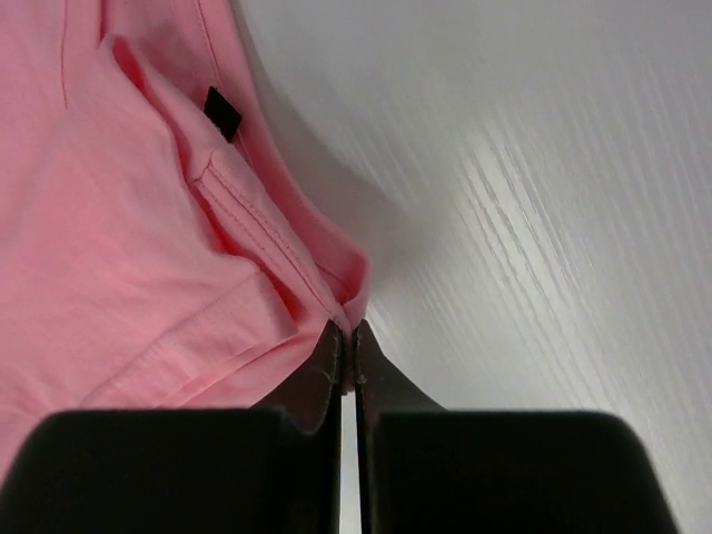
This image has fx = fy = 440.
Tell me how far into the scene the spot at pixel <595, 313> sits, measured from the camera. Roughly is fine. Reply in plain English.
The distance from the camera to the spot at pixel <595, 313> is 17 cm.
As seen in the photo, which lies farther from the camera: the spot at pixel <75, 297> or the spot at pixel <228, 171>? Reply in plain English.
For the spot at pixel <75, 297> versus the spot at pixel <228, 171>, the deeper object is the spot at pixel <75, 297>.
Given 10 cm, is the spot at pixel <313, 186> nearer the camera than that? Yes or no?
no
